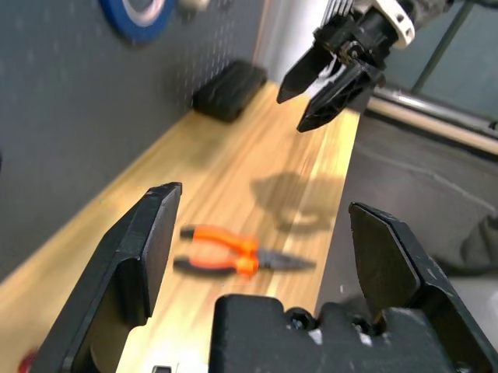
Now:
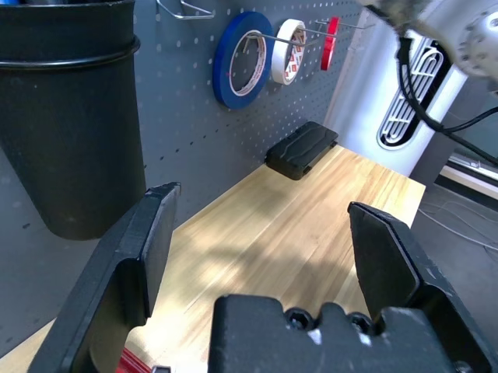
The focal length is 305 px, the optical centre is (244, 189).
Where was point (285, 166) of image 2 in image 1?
[215, 111]
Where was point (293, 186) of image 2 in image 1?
[226, 132]
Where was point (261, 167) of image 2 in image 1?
[189, 114]
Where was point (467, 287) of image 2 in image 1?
[396, 208]
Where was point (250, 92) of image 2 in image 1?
[157, 20]
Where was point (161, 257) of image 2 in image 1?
on the gripper
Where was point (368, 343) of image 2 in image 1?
on the gripper
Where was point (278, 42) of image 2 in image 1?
out of view
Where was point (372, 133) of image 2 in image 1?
hidden
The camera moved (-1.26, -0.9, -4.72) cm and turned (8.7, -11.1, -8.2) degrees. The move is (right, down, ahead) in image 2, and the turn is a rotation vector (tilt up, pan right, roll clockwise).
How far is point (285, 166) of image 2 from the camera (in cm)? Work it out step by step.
Match in image 1: (215, 111)
Lens distortion: small
Corrected for the turn = (215, 111) rotated by (-8.7, 11.1, 8.2) degrees = (282, 160)
Parallax in y = 160 - 166 = -6 px, too small to triangulate
Depth ≈ 58.3 cm
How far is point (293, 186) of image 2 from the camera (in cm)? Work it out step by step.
Match in image 1: (226, 132)
Lens distortion: small
Corrected for the turn = (226, 132) rotated by (-8.7, 11.1, 8.2) degrees = (290, 181)
Parallax in y = 181 - 186 = -5 px, too small to triangulate
Depth ≈ 57.1 cm
